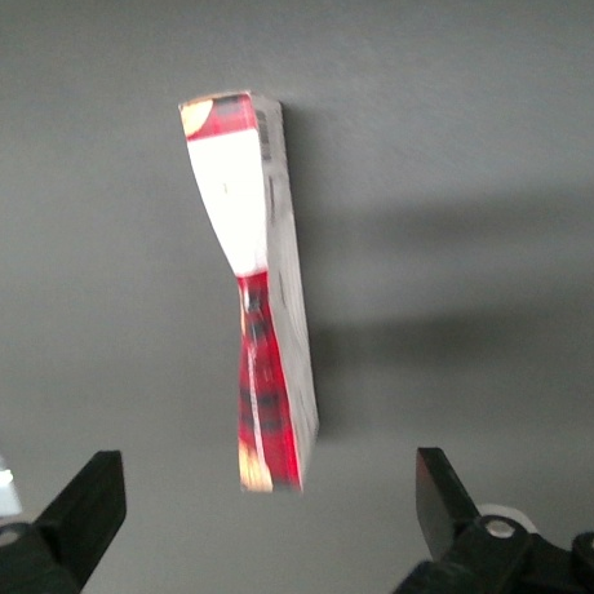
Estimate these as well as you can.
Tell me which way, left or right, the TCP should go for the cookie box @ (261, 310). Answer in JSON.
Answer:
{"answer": "left"}
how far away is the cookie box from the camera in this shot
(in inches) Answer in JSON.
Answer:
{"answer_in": 11.3}
